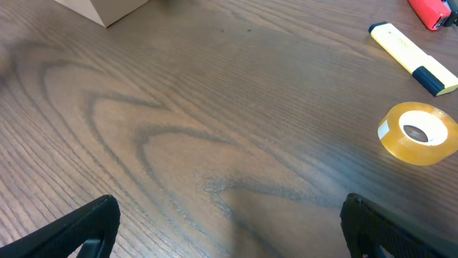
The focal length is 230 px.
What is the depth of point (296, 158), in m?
0.21
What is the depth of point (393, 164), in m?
0.20
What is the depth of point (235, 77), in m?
0.28
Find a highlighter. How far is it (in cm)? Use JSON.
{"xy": [434, 77], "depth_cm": 23.1}
